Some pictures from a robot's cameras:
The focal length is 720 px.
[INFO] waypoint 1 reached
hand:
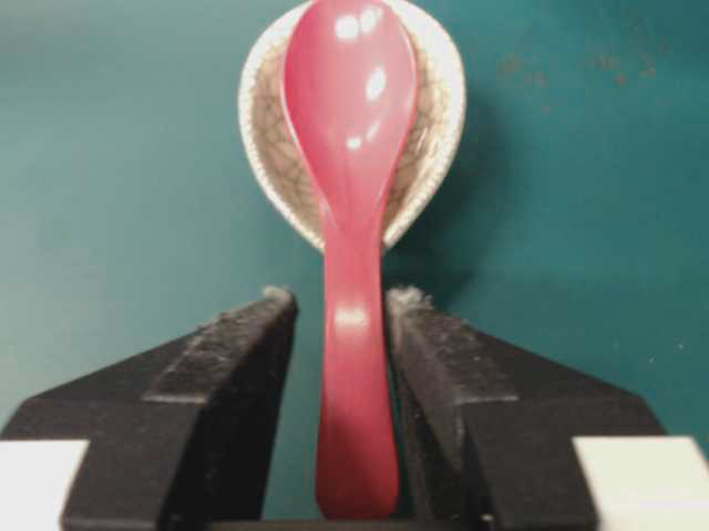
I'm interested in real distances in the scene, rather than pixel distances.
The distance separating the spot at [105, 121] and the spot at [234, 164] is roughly 4.9 centimetres.
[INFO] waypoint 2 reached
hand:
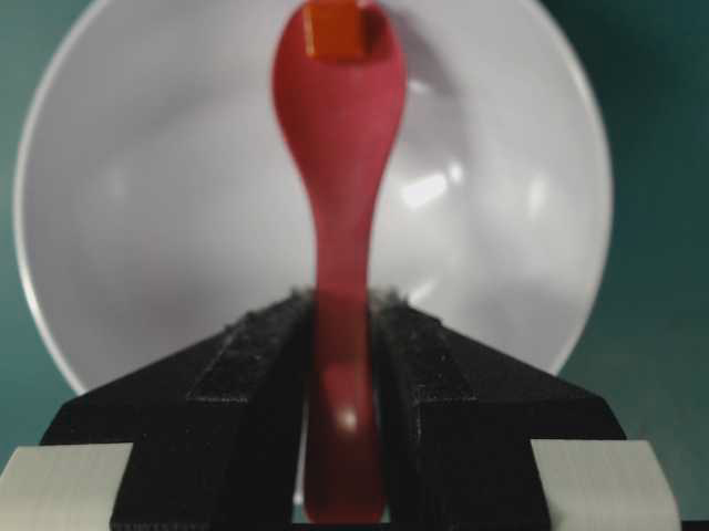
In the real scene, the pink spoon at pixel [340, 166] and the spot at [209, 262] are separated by 7.7 centimetres, point to point.
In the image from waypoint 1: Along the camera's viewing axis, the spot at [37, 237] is 21.6 centimetres out.
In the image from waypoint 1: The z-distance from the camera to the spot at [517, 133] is 22.4 centimetres.
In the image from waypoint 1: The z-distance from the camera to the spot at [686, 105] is 22.4 centimetres.
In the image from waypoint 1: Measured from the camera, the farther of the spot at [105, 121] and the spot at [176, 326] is the spot at [105, 121].
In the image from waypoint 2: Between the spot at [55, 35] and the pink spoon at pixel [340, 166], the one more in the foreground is the pink spoon at pixel [340, 166].
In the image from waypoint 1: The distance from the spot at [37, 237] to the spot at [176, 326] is 5.6 centimetres.
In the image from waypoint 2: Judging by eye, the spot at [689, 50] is 22.1 centimetres from the camera.
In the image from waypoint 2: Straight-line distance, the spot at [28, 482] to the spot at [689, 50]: 22.0 centimetres.
